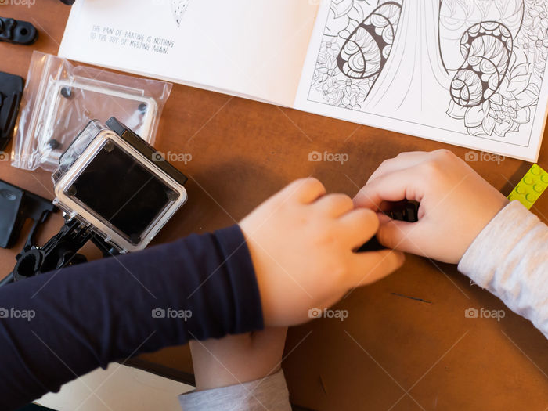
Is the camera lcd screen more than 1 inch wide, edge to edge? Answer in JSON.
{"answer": true}
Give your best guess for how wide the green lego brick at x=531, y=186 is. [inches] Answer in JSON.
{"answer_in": 0.6}
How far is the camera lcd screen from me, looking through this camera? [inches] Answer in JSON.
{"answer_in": 13.9}
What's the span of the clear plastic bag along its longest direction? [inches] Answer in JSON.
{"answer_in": 3.9}
